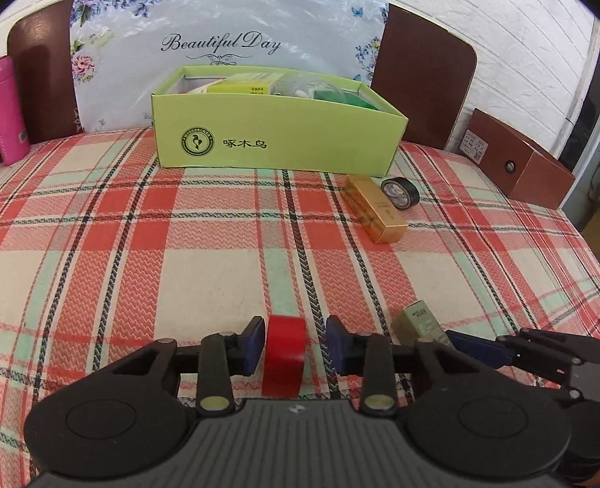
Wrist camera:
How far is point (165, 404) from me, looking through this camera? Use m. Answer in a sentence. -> The camera is separated from point (165, 404) by 0.056 m.
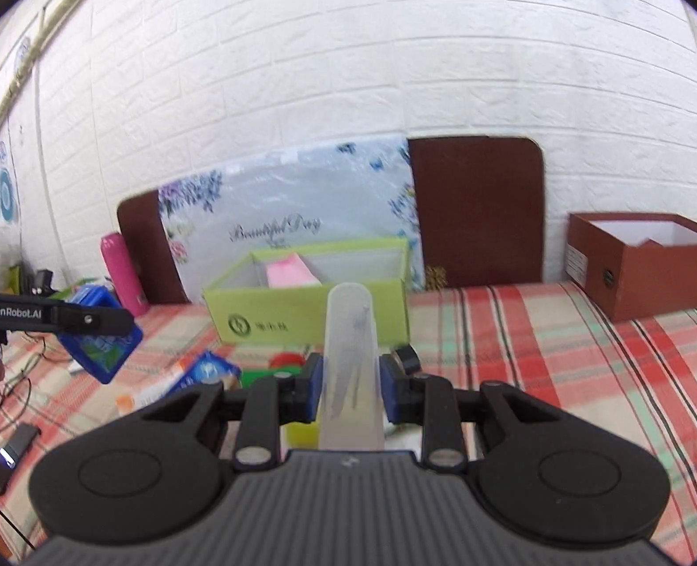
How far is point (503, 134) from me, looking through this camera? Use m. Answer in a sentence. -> The camera is separated from point (503, 134) by 0.434 m.
